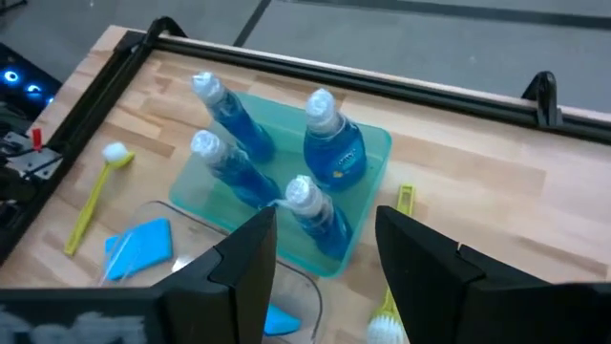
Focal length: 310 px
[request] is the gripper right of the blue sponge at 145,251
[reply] Yes.
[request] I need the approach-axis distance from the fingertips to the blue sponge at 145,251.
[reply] 0.287m.
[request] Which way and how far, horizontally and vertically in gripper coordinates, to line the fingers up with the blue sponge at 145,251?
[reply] 0.245m to the left / 0.217m down.
